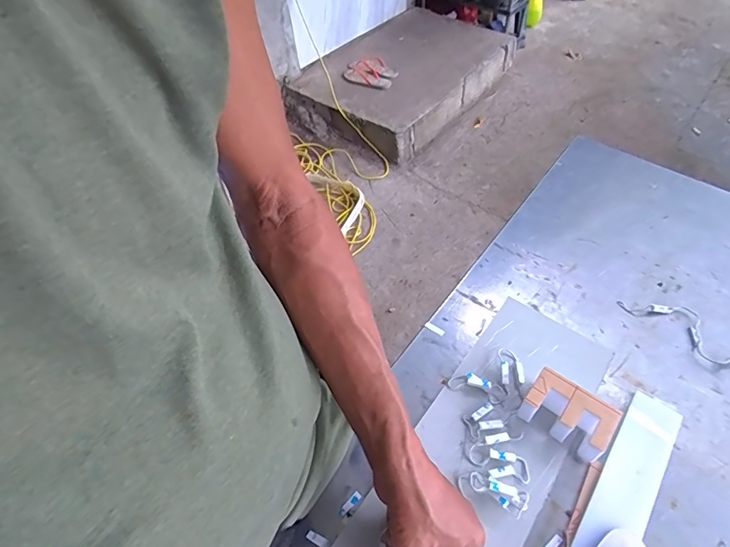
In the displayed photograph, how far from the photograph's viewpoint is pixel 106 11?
176 mm

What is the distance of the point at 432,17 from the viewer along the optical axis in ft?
7.547

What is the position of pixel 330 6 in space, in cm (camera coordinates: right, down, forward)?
(-15.1, -124.1, 209.3)

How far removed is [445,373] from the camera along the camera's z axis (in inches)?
19.63

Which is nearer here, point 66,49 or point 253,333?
point 66,49

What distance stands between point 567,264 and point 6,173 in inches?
22.66

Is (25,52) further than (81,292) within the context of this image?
No

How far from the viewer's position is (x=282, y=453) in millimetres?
283

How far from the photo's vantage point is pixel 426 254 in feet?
5.329

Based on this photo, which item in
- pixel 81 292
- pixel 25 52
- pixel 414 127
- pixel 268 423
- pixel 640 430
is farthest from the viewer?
pixel 414 127

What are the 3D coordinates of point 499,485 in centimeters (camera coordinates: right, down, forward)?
(12.3, 19.4, 39.9)

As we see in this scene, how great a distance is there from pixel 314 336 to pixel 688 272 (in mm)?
514

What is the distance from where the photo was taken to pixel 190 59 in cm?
20.3

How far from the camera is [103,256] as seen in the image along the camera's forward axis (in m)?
0.199

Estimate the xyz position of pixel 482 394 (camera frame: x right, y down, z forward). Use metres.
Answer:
(0.130, 0.132, 0.479)

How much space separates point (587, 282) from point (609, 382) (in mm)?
137

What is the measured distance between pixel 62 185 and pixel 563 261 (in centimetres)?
55.6

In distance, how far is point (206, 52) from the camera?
0.210m

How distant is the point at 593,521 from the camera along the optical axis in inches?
15.53

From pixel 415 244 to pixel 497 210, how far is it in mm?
366

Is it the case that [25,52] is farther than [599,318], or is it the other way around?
[599,318]

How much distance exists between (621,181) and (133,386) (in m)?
0.711

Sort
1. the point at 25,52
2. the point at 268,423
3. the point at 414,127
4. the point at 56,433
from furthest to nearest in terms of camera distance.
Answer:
the point at 414,127 > the point at 268,423 > the point at 56,433 > the point at 25,52
